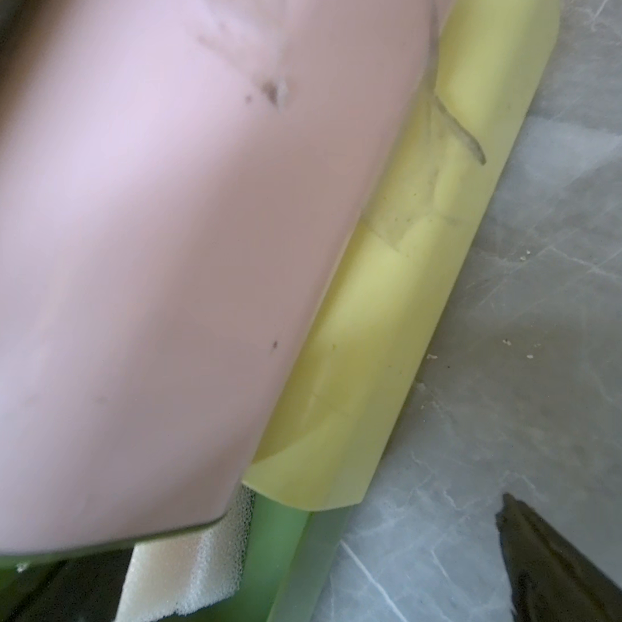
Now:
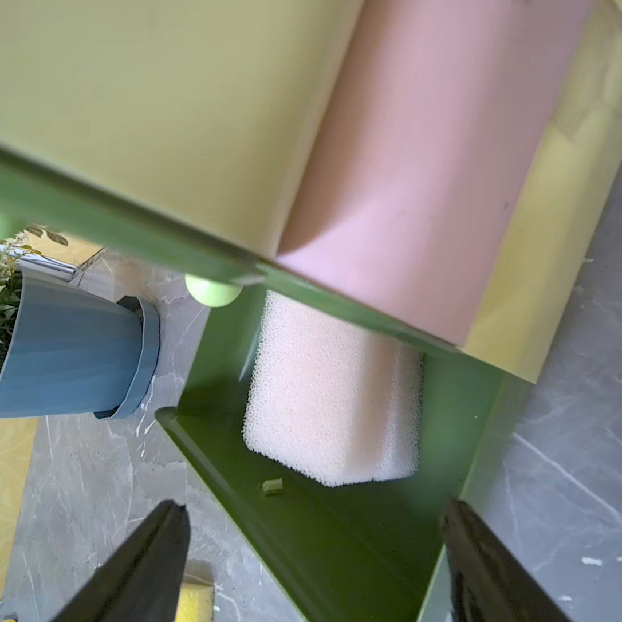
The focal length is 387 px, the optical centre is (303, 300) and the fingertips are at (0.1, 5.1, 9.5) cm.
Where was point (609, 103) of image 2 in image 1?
[439, 210]
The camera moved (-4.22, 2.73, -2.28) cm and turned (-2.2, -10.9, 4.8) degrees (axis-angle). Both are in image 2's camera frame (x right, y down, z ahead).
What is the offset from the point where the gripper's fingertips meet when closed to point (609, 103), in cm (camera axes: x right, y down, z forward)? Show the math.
Same point in image 1: (439, 210)
Lens distortion: small
Corrected for the turn = (439, 210) rotated by (2.2, 10.9, -4.8) degrees = (521, 170)
Parallax in x = 521 − 609 = -88 px
Pixels from centre = 521 − 303 = 218 px
Depth = (focal length × move right − pixels from centre × move ahead) ÷ parallax = (387 × (-4.22) − 218 × (-2.28)) ÷ (-88) = (-1633.14 − (-497.04)) ÷ (-88) = -1136.1 ÷ (-88) = 12.9 cm
Right of the camera ≈ 10.2 cm
Down from the camera ≈ -6.1 cm
Offset = (right, down, depth) − fingertips = (10.2, -6.1, 12.9) − (0.1, 5.1, 9.5) = (10.1, -11.2, 3.4) cm
Is that point where the fingertips would close? no
